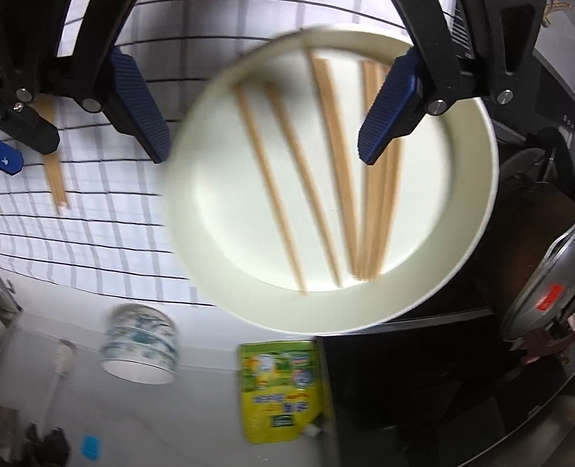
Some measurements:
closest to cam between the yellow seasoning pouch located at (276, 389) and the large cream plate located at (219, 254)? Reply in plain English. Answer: The large cream plate is the nearer one.
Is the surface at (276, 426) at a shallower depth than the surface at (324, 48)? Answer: no
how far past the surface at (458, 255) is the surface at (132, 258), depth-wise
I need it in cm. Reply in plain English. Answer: About 5.6 centimeters.
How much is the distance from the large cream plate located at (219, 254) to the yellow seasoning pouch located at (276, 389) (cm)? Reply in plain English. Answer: Straight line: 26.2 centimeters.
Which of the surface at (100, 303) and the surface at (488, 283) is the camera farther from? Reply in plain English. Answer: The farther one is the surface at (100, 303).
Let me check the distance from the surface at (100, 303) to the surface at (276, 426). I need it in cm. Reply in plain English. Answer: That's roughly 35.1 centimeters.
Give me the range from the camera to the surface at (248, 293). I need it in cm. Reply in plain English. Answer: The surface at (248, 293) sits about 27.6 centimeters away.
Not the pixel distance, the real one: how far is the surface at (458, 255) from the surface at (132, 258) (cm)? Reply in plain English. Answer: Somewhere around 38.3 centimeters.
